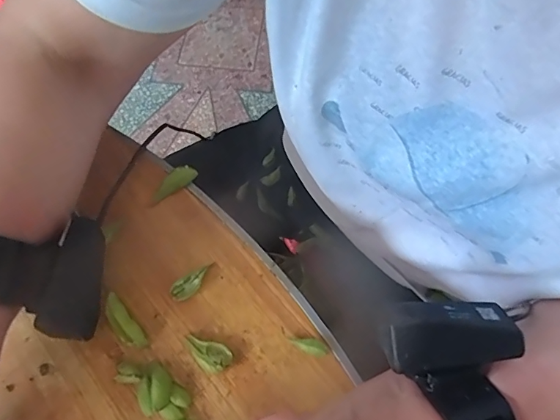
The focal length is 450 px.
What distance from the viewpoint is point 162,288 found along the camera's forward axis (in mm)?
310

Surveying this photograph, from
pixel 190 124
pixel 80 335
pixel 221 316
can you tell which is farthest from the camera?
pixel 190 124

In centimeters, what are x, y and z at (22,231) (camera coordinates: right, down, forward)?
(-14.7, 1.2, 25.8)

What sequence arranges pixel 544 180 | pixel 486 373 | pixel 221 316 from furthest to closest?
pixel 221 316, pixel 486 373, pixel 544 180

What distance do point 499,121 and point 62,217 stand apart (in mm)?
259

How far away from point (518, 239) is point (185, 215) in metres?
0.22

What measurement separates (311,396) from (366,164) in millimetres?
154

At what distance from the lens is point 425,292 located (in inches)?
17.29

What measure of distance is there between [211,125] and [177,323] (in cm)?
94.6

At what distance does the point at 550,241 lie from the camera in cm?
23.8

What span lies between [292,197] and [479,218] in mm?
313

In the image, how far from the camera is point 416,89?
9.68 inches

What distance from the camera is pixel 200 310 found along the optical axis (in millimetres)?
306

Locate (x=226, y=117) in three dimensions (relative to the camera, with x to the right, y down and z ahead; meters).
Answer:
(-0.140, -0.242, 1.190)

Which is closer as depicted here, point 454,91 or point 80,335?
point 454,91

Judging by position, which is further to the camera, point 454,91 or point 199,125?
point 199,125

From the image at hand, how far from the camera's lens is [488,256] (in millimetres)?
287

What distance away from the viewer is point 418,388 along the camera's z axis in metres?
0.24

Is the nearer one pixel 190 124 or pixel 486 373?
pixel 486 373

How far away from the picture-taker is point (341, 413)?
0.794 feet

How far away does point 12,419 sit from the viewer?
282 millimetres

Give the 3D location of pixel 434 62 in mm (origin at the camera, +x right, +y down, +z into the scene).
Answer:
(79, -75, 231)

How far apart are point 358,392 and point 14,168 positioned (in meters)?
0.23
